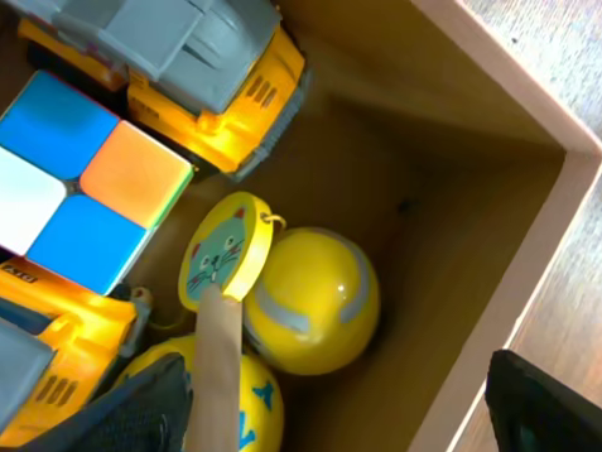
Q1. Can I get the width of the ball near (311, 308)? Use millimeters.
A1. 46 mm

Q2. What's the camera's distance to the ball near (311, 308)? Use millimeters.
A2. 140 mm

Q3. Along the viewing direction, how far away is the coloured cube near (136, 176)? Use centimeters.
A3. 12.7 cm

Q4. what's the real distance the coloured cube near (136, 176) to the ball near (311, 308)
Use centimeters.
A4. 7.0 cm

